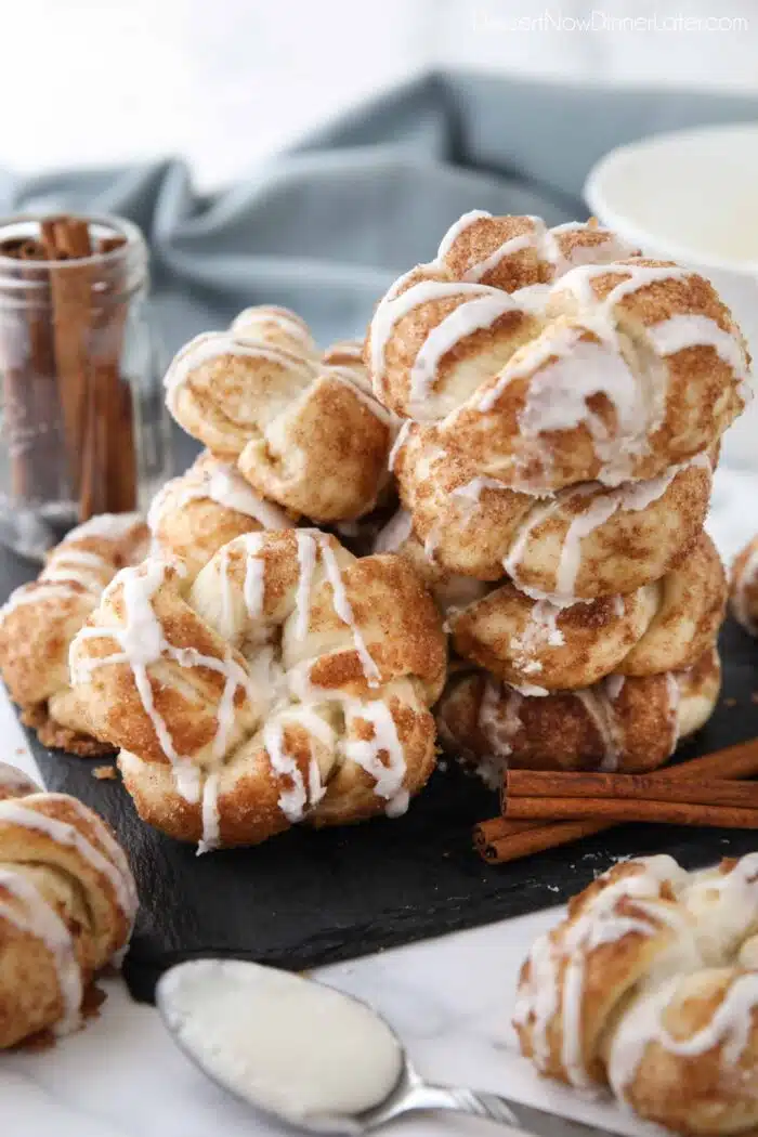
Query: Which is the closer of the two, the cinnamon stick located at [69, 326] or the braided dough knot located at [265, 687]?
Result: Looking at the cinnamon stick located at [69, 326] and the braided dough knot located at [265, 687], what sits nearer the lens is the braided dough knot.
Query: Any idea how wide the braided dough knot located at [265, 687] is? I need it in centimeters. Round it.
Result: In reality, the braided dough knot located at [265, 687] is 10cm wide.
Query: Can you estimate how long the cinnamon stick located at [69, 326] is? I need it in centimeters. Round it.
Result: Lengthwise, the cinnamon stick located at [69, 326] comes in at around 10cm.
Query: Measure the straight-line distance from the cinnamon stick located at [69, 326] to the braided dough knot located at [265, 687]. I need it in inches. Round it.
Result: The straight-line distance between the cinnamon stick located at [69, 326] and the braided dough knot located at [265, 687] is 8in.
